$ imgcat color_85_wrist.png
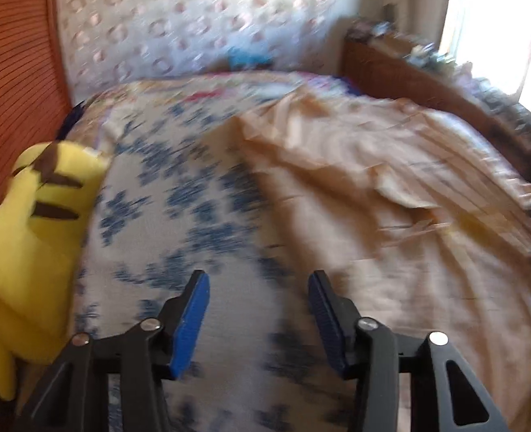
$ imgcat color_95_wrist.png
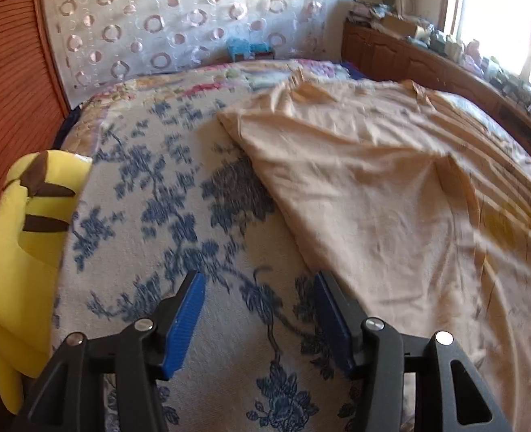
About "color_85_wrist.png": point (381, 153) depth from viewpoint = 26 cm
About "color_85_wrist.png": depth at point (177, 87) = 104 cm
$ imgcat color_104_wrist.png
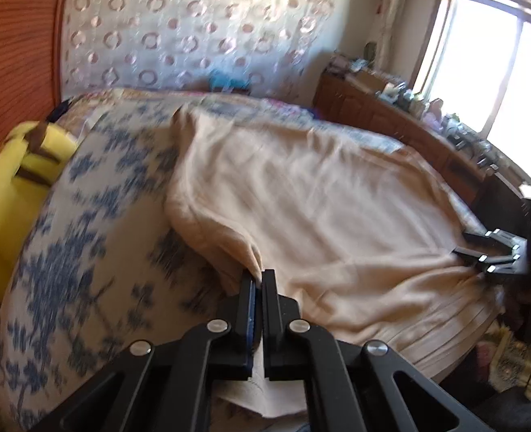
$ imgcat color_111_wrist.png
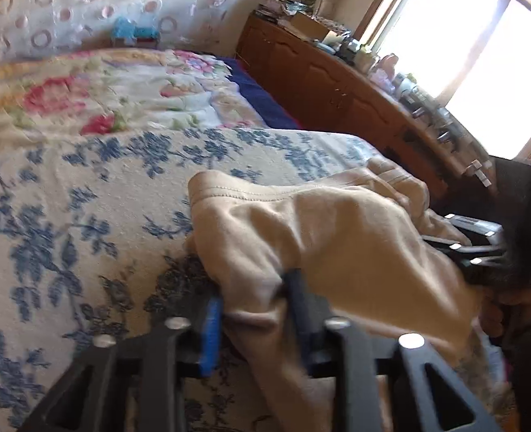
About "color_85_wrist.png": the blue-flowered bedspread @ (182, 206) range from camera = 19 cm
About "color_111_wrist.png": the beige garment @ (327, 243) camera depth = 14 cm
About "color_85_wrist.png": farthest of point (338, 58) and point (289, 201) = point (338, 58)
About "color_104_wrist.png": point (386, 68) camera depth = 179 cm
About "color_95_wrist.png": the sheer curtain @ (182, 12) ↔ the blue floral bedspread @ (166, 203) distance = 189 cm
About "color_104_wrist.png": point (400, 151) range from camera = 41 cm
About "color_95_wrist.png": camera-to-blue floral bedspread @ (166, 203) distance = 17 cm
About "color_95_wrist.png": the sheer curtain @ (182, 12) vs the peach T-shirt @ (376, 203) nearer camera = the peach T-shirt
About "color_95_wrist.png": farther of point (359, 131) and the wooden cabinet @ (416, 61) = the wooden cabinet @ (416, 61)
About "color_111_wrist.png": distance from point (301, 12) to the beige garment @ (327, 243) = 180 cm
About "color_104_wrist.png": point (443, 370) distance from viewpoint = 14 cm
